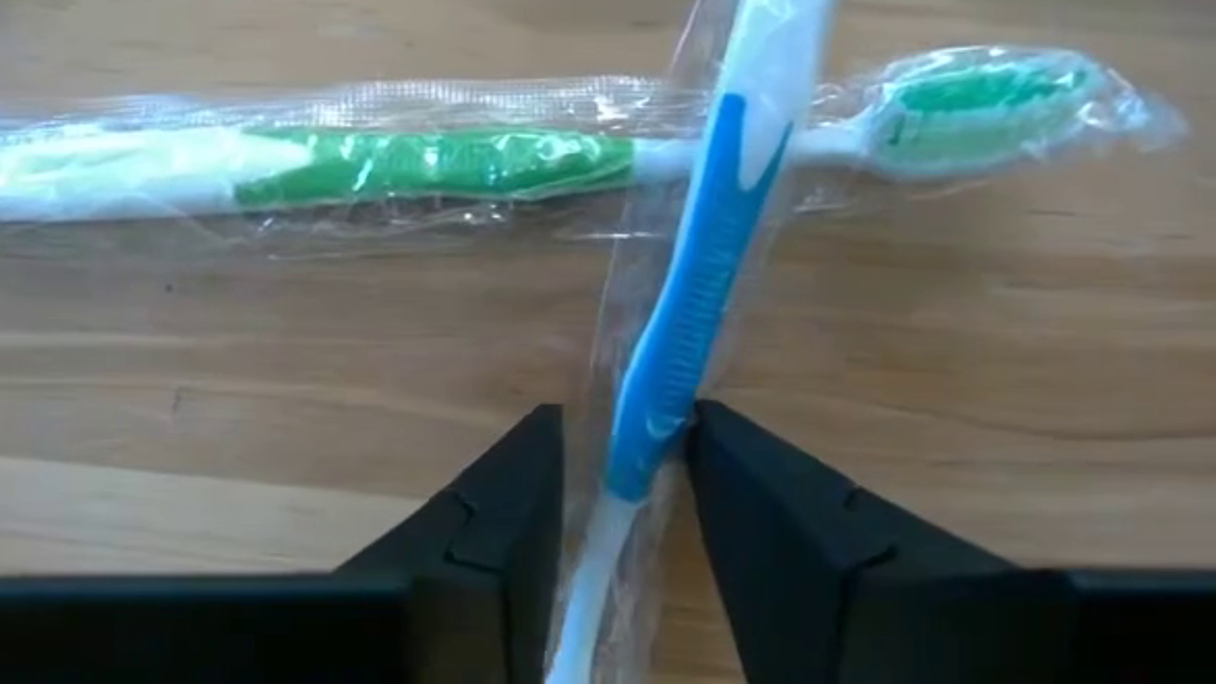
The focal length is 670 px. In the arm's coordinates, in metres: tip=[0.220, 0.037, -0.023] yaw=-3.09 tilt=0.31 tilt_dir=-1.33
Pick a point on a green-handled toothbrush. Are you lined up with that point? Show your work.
Green-handled toothbrush: at (419, 162)
Where the gripper would land: (638, 426)
Error right in the picture ≈ -0.032 m
Error up in the picture ≈ 0.041 m
Picture right, in the arm's axes = (cos(yaw), sin(yaw)) = (cos(-3.09), sin(-3.09)) = (-0.999, -0.052)
Picture up, in the arm's axes = (-sin(yaw), cos(yaw)) = (0.052, -0.999)
Move = error right * picture right + error up * picture up = -0.032 * (-0.999, -0.052) + 0.041 * (0.052, -0.999) = (0.034, -0.039) m
Target = tip + move = (0.220, 0.037) + (0.034, -0.039) = (0.254, -0.002) m
Length of the move = sqrt(0.034^2 + (-0.039)^2) = 0.052 m
Lined up (within 0.02 m)? 0.052 >= 0.02, so no
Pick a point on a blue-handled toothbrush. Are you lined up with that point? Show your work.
Blue-handled toothbrush: at (697, 291)
Where the gripper would land: (638, 426)
Error right in the picture ≈ 0.007 m
Error up in the picture ≈ 0.023 m
Picture right, in the arm's axes = (cos(yaw), sin(yaw)) = (cos(-3.09), sin(-3.09)) = (-0.999, -0.052)
Picture up, in the arm's axes = (-sin(yaw), cos(yaw)) = (0.052, -0.999)
Move = error right * picture right + error up * picture up = 0.007 * (-0.999, -0.052) + 0.023 * (0.052, -0.999) = (-0.006, -0.023) m
Target = tip + move = (0.220, 0.037) + (-0.006, -0.023) = (0.214, 0.014) m
Length of the move = sqrt((-0.006)^2 + (-0.023)^2) = 0.024 m
Lined up (within 0.02 m)? 0.024 >= 0.02, so no
